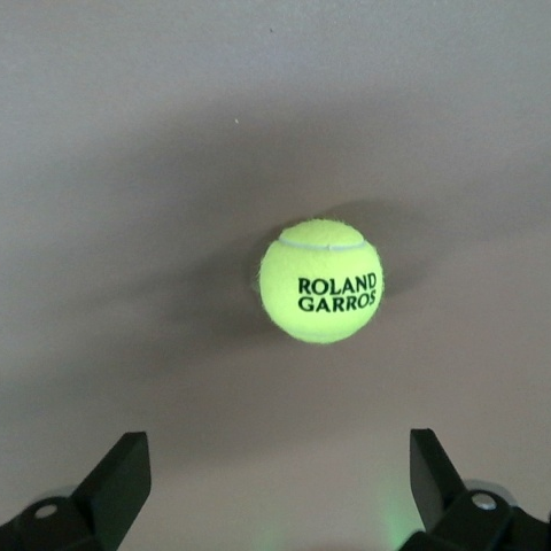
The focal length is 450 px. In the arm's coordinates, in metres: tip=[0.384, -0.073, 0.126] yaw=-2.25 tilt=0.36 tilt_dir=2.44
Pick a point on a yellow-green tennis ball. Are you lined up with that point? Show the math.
Yellow-green tennis ball: at (320, 278)
Going straight down, the gripper lands at: (287, 324)
Gap right in the image ≈ 0.017 m
Gap up in the image ≈ 0.028 m
Image right, in the arm's axes = (cos(yaw), sin(yaw)) = (cos(-2.25), sin(-2.25)) = (-0.628, -0.778)
Image up, in the arm's axes = (-sin(yaw), cos(yaw)) = (0.778, -0.628)
Move = gap right × image right + gap up × image up = 0.017 × (-0.628, -0.778) + 0.028 × (0.778, -0.628) = (0.011, -0.031) m
New position = tip + move = (0.384, -0.073) + (0.011, -0.031) = (0.395, -0.104) m
Length of the move = √(0.011² + (-0.031)²) = 0.033 m
Lined up (within 0.02 m)? 0.033 ≥ 0.02, so no
